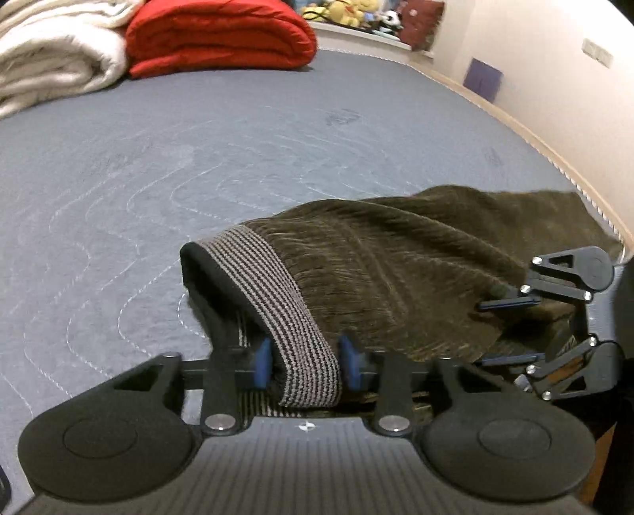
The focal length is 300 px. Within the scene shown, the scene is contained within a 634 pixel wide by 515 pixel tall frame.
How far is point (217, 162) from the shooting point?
0.37 meters

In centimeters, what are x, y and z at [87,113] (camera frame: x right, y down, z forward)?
(-49.2, -33.7, 45.0)

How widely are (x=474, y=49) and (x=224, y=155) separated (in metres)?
1.90

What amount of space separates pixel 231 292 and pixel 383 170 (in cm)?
35.3

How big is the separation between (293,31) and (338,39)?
72.3 centimetres

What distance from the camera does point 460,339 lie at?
0.624 ft

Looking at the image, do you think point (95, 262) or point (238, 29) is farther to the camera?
point (238, 29)

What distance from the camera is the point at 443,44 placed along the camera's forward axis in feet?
4.19

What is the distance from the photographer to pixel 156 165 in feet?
1.13

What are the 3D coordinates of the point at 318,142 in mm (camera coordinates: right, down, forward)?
(13, -201, 453)

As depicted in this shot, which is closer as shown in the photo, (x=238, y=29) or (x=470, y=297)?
(x=470, y=297)

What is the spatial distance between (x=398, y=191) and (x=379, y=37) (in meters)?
1.39

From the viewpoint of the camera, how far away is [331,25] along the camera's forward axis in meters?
1.10

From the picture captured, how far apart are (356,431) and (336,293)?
0.12m

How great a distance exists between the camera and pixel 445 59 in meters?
1.36

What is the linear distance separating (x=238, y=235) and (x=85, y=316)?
0.16 meters

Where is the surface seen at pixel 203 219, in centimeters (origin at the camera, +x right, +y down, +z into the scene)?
(-11.1, -4.9, 29.3)

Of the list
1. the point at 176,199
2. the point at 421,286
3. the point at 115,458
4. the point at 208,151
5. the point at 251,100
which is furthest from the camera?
the point at 251,100

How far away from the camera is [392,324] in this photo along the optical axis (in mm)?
182

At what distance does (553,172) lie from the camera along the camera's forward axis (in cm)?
73.1

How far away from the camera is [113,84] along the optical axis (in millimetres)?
586

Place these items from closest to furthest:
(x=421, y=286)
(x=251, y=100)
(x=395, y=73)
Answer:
(x=421, y=286)
(x=251, y=100)
(x=395, y=73)

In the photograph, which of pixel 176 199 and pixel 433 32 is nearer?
pixel 176 199
